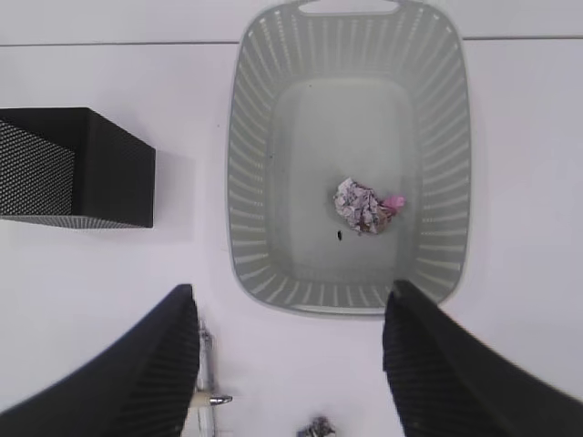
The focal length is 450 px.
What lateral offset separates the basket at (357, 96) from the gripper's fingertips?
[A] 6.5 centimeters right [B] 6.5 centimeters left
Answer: A
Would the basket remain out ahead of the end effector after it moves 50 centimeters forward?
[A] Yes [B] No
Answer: B
